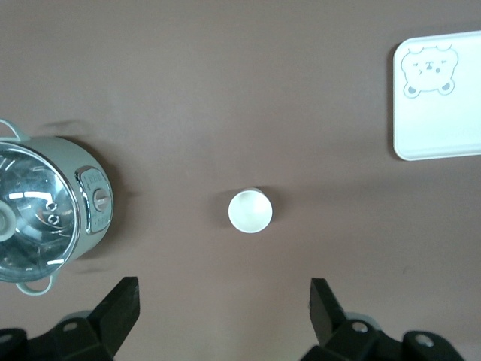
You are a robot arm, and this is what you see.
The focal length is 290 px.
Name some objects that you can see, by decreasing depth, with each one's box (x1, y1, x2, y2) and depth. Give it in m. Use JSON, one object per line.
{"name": "white rectangular tray", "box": [393, 31, 481, 160], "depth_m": 0.538}
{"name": "white electric cooking pot", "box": [0, 120, 113, 296], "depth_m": 0.523}
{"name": "white cup", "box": [228, 187, 273, 233], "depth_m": 0.508}

